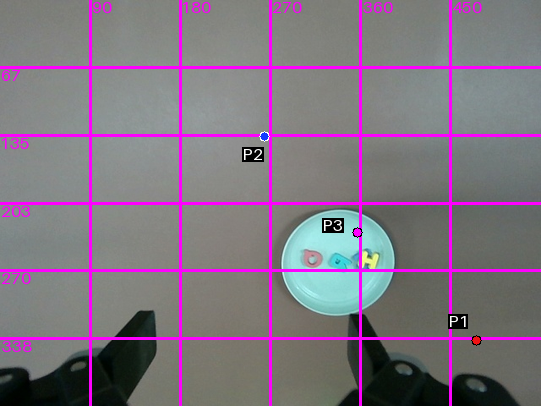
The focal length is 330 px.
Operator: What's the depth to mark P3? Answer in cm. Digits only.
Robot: 58.9
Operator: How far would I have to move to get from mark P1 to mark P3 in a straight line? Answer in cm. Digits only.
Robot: 32.5
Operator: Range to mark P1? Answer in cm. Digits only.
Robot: 62.9
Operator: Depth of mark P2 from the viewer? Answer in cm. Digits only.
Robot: 56.4
